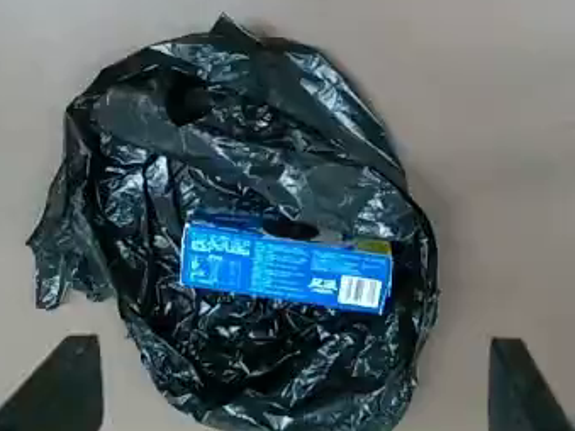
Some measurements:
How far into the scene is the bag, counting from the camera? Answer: Approx. 51cm.
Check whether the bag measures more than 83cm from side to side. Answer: Nope.
